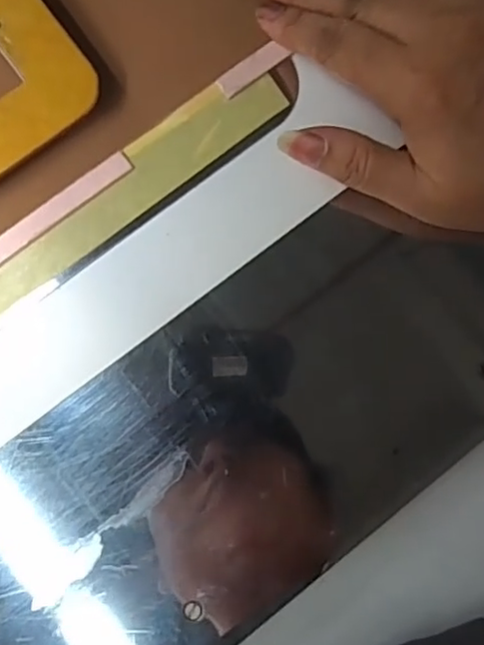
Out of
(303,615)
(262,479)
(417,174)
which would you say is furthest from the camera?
(262,479)

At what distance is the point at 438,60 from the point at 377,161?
42 mm

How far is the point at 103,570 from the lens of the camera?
0.825 ft

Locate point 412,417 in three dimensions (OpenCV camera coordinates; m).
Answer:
(0.143, 0.078, 0.522)

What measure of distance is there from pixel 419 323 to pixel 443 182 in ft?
0.913

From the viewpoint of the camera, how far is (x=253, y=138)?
0.884 ft

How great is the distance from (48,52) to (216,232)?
0.099 metres

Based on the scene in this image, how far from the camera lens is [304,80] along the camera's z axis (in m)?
0.274

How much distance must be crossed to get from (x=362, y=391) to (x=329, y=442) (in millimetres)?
54

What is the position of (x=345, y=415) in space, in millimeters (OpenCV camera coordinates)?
(90, 80, 544)

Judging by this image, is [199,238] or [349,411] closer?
[199,238]

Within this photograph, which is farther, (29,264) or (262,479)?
(262,479)

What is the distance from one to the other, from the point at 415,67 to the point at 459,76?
0.016 meters

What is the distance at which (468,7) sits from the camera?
23.0 centimetres

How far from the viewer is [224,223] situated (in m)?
0.267

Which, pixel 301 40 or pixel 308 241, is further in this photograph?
pixel 308 241

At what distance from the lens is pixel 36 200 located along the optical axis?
0.838 ft

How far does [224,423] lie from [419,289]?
7.77 inches

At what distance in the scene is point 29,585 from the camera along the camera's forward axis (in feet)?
0.817

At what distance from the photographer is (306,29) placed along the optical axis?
0.827 feet

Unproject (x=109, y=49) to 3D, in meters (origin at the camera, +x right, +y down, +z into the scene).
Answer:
(-0.059, -0.121, 0.265)

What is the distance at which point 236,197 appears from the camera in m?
0.267

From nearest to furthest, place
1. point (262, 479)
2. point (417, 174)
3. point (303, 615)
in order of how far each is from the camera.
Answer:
point (417, 174) → point (303, 615) → point (262, 479)
